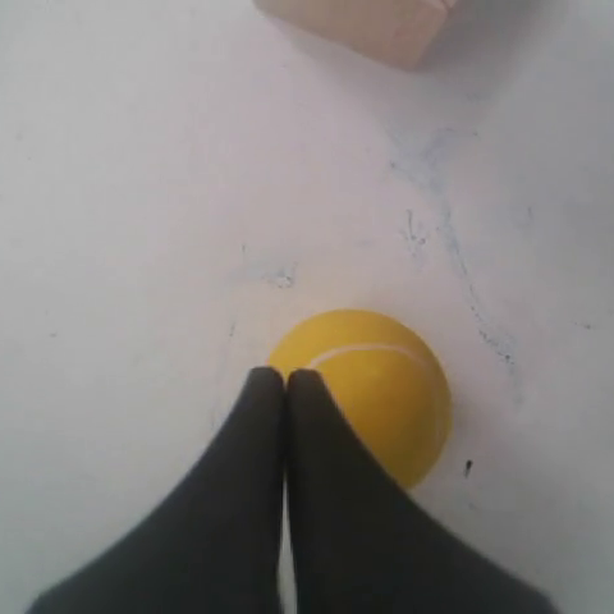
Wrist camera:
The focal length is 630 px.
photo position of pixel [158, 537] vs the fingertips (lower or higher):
lower
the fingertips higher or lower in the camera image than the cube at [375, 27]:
lower
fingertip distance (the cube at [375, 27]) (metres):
0.14
